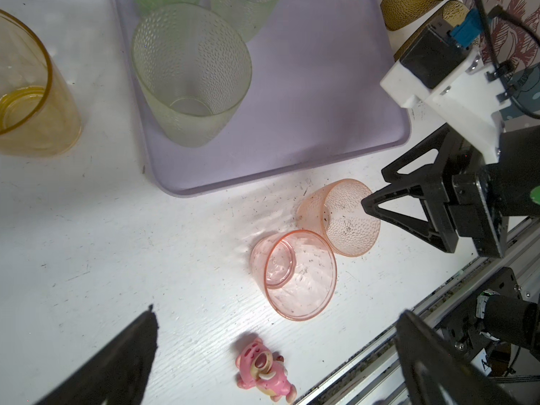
To bring the tool in line with the tray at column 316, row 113, nudge it right.
The approach-axis offset between the TCP and the amber tumbler at column 3, row 100 is 16.2 cm.
In its own frame, the gripper should go toward the amber tumbler at column 3, row 100 by 23.7 cm to the left and 5.4 cm up.
Along the gripper's pointing direction, the small frosted tumbler at column 292, row 259 lies ahead of the fingertips by 15.8 cm.
Judging by the wrist camera, the tool tip reaches alignment with the tray by moving up.
